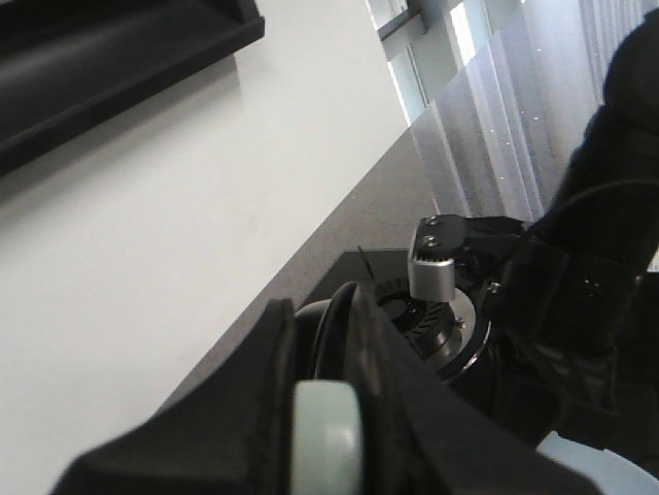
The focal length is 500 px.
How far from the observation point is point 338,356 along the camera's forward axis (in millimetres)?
130

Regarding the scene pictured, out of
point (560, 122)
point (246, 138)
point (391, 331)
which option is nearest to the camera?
point (391, 331)

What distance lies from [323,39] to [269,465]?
0.885 metres

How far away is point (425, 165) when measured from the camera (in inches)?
35.71

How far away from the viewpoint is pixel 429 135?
3.361 feet

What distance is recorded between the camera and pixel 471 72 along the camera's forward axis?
129.8 cm

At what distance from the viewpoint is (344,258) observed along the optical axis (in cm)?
72.6

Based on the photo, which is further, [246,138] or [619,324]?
[246,138]

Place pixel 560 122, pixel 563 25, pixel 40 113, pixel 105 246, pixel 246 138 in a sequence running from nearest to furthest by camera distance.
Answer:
pixel 40 113 → pixel 105 246 → pixel 246 138 → pixel 560 122 → pixel 563 25

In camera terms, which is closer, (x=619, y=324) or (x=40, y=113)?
(x=619, y=324)

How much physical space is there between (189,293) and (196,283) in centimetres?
1.6

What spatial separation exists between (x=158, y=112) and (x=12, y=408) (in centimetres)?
35.0

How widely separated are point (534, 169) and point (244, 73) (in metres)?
0.444

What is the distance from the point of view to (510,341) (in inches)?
10.96

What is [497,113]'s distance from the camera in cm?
98.5

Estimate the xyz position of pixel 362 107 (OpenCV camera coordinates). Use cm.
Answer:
(6.3, -22.4, 96.9)

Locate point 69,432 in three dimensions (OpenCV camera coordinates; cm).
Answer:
(-26.8, 21.3, 52.2)

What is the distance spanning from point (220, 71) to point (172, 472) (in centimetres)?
69.8

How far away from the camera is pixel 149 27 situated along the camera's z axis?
57.5cm

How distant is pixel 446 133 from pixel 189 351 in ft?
2.096

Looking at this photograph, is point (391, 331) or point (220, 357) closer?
point (391, 331)

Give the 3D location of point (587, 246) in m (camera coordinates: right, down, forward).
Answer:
(0.128, 0.011, 0.253)

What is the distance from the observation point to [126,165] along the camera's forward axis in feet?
1.904
